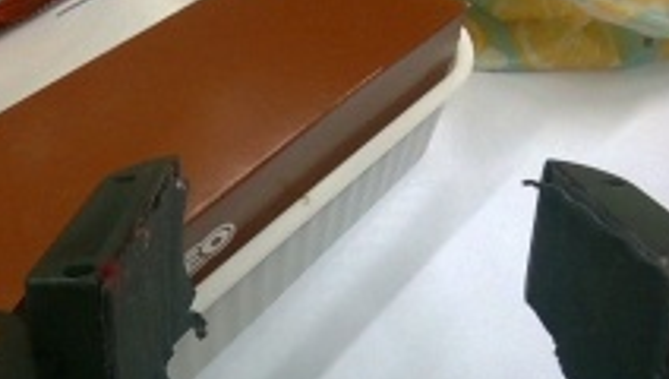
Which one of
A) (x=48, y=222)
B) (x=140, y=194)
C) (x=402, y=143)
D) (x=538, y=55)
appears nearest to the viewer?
(x=140, y=194)

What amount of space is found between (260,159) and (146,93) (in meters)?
0.03

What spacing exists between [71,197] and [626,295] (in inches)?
3.65

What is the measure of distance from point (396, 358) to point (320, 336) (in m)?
0.02

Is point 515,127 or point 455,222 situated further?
point 515,127

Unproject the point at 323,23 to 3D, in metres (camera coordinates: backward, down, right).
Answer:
(-0.164, -0.040, -0.003)

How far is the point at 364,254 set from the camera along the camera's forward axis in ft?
0.64

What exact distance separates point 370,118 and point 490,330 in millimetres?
67

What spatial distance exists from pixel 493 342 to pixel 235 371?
0.07 m

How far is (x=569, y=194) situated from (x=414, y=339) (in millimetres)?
94

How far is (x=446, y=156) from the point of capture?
0.22 meters

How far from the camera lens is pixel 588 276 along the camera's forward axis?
8.9cm

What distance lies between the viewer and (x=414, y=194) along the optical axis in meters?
0.21

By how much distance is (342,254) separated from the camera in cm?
19.3

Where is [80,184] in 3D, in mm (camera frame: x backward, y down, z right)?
(-125, -1, -47)

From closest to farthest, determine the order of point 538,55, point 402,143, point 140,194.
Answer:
point 140,194
point 402,143
point 538,55

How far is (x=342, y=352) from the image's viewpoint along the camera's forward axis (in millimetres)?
175

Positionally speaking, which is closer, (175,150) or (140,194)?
(140,194)

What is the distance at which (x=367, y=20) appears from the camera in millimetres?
166

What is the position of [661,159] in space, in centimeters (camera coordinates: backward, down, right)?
(-23.3, -1.0, 10.8)

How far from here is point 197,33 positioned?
0.512 ft

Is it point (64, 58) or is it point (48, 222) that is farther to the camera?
point (64, 58)

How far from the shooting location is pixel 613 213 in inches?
3.45
